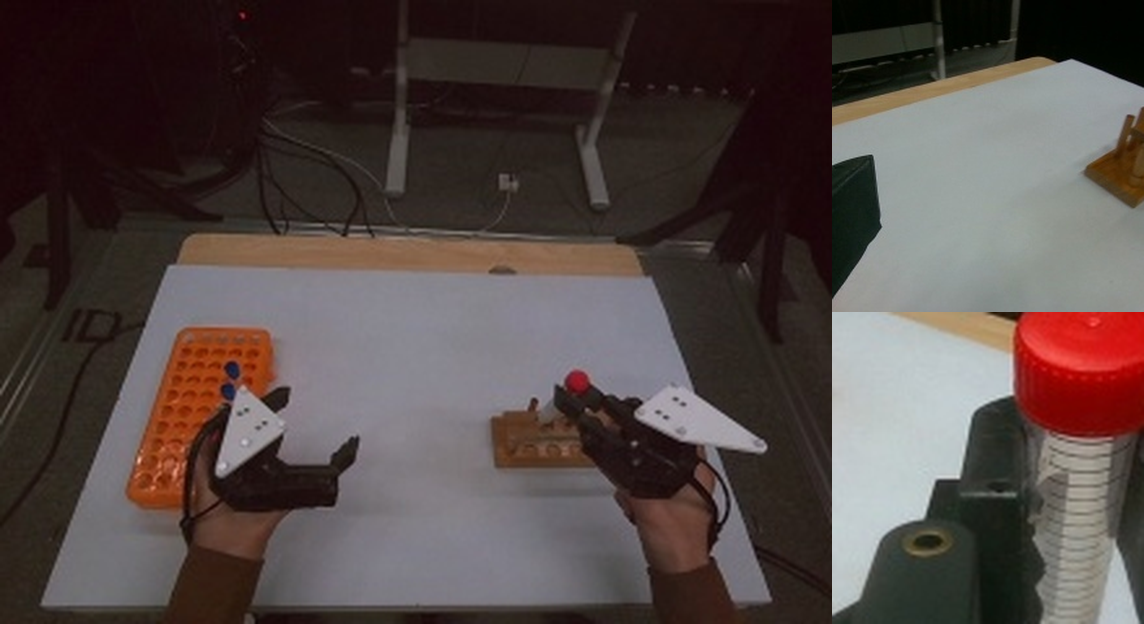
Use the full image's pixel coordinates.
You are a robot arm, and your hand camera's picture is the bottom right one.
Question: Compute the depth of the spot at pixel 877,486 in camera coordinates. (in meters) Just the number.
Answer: 0.411

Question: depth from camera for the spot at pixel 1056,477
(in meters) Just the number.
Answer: 0.088

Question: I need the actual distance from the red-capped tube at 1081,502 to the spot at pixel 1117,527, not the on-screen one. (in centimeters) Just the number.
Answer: 1.1

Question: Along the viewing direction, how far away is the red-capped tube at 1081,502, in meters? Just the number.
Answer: 0.090

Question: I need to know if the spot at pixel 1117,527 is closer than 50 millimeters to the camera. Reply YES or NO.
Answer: NO

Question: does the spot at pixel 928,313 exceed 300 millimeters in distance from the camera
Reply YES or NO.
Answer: YES

